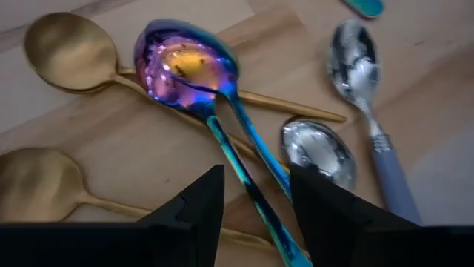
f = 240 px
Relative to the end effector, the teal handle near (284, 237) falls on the right.
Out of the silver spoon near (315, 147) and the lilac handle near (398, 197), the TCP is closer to the silver spoon.
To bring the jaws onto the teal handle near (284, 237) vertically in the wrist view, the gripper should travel four centimetres down.
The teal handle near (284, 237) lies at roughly thirteen centimetres from the camera.
